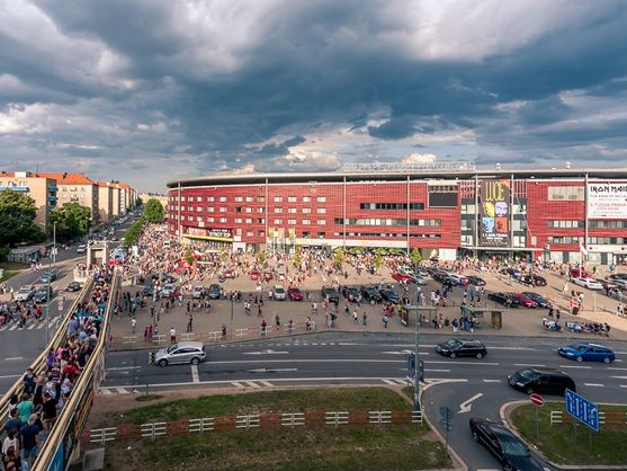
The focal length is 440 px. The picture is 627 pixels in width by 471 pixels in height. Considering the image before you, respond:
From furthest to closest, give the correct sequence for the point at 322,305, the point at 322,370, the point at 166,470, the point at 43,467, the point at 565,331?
the point at 322,305
the point at 565,331
the point at 322,370
the point at 166,470
the point at 43,467

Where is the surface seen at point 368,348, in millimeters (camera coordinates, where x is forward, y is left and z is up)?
(34926, -4443, -9065)

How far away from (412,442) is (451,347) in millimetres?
14400

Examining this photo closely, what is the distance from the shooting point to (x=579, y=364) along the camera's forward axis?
104 feet

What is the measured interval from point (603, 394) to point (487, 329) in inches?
618

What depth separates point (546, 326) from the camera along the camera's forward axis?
4123cm

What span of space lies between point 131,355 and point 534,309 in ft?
141

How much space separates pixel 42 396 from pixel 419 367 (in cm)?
1652

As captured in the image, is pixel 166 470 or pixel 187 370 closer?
pixel 166 470

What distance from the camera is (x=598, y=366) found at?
103ft

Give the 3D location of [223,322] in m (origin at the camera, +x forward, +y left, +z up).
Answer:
(42.65, 8.64, -8.43)

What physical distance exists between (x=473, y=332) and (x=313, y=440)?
25570 millimetres

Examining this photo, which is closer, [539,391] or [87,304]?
[539,391]

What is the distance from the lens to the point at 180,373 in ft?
94.6

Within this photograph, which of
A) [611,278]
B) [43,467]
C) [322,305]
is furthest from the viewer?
[611,278]

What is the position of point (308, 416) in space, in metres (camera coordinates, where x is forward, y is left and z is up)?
(20.94, 0.19, -8.61)

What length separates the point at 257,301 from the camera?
50.9 metres

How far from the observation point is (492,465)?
17.7 m

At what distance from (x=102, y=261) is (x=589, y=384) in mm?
64191

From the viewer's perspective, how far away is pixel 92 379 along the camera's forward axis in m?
18.6

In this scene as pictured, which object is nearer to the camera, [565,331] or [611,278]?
[565,331]

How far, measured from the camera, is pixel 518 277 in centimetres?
6735

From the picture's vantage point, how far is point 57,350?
19.5m
